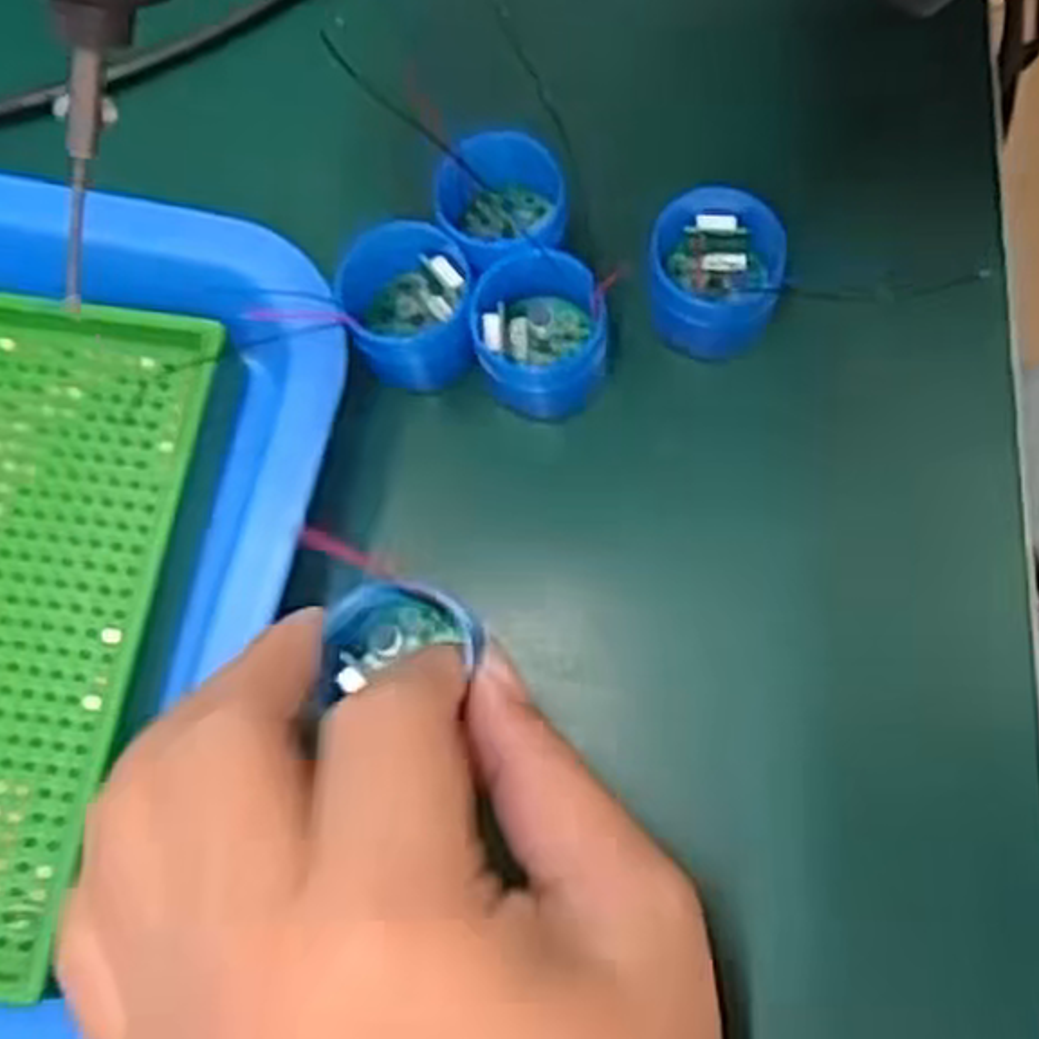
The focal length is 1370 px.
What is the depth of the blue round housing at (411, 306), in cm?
30.7
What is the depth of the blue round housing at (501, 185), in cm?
31.6
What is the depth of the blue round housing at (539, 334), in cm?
31.0
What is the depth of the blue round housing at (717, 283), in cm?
31.5
